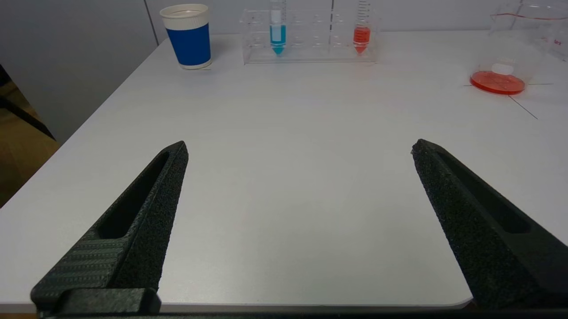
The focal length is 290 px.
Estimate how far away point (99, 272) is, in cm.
6.4
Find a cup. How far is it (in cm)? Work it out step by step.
Location: (186, 17)
Edges: (169, 37), (209, 35)
Apparent size = √((209 − 169)² + (37 − 35)²) = 40 px
Physical size ≈ 6.5 cm
Depth = focal length × physical size ÷ apparent size = 290 × 6.5 ÷ 40 = 47.1 cm
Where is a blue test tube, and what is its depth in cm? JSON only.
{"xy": [275, 42], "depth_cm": 51.5}
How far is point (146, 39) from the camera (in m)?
0.702
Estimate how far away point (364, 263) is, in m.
0.229
